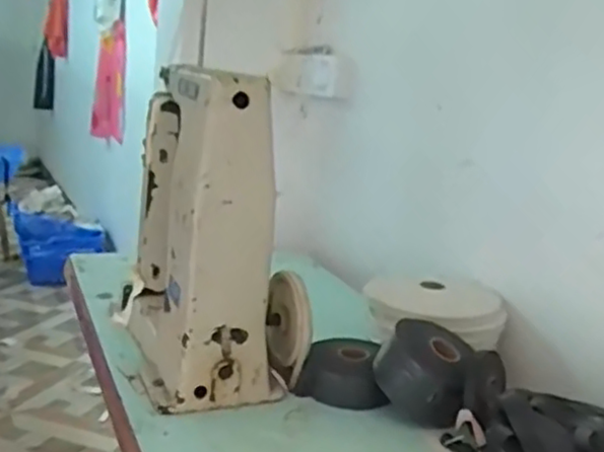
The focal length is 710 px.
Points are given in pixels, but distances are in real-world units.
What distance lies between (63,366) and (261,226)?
77.11 inches

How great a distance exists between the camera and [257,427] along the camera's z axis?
84.3 centimetres

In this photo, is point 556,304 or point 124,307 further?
point 124,307

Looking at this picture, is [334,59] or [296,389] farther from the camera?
[334,59]

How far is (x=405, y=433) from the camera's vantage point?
833 millimetres

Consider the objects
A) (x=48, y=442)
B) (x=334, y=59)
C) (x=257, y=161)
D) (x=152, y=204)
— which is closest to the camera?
(x=257, y=161)

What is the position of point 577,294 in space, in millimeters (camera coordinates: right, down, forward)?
(361, 90, 922)

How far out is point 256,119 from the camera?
817 mm

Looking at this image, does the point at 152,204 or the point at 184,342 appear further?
the point at 152,204

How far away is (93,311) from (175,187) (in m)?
0.395

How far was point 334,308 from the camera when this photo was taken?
4.759 ft

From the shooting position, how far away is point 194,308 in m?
0.846

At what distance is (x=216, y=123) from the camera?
0.801 metres

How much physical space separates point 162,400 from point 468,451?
0.362 meters

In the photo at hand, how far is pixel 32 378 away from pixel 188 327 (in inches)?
71.72

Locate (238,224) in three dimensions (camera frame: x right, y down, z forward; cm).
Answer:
(-7.5, -0.2, 83.6)

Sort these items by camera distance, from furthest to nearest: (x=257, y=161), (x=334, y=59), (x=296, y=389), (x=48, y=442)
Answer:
1. (x=48, y=442)
2. (x=334, y=59)
3. (x=296, y=389)
4. (x=257, y=161)

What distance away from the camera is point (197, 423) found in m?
0.842

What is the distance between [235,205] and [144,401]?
10.42 inches

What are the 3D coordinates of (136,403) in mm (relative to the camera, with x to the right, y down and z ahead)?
(-200, 215, 864)

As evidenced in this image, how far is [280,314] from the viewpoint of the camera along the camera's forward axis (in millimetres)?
926

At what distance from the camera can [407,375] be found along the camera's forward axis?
33.68 inches

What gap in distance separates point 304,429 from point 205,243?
25.1 centimetres
